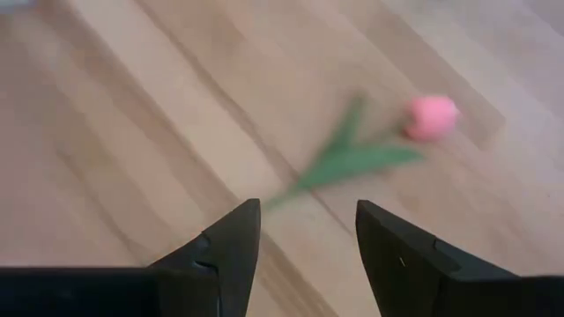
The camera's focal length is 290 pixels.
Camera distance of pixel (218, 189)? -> That's 20.1 cm.
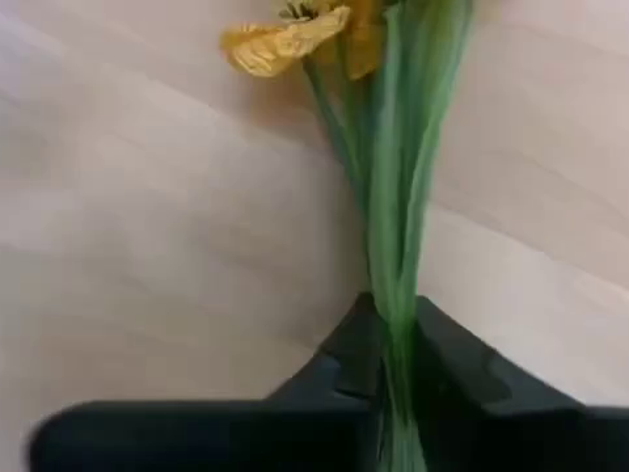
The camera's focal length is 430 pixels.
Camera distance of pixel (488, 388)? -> That's 5.9 cm.
